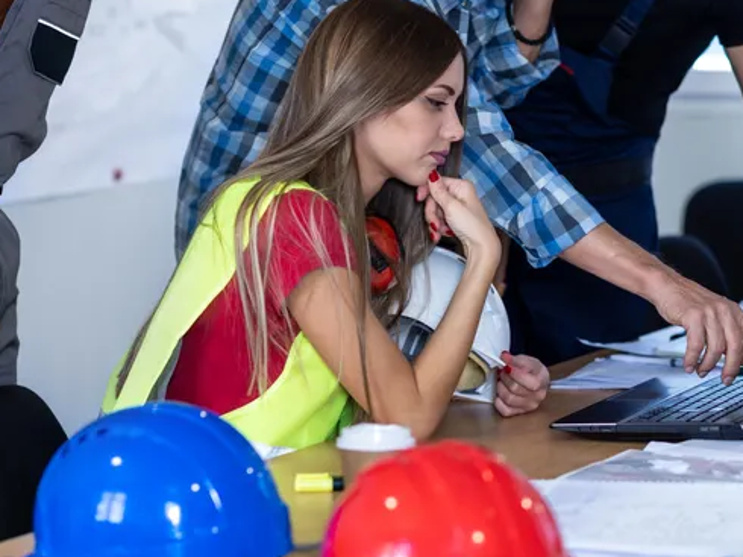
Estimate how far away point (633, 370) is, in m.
2.56
